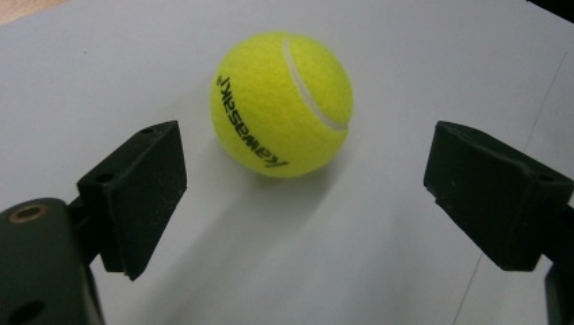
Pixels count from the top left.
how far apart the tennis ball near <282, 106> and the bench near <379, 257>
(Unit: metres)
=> 0.090 meters.
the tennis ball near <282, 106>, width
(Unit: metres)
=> 0.060 meters.
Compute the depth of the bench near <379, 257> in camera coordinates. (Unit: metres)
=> 0.145 meters.
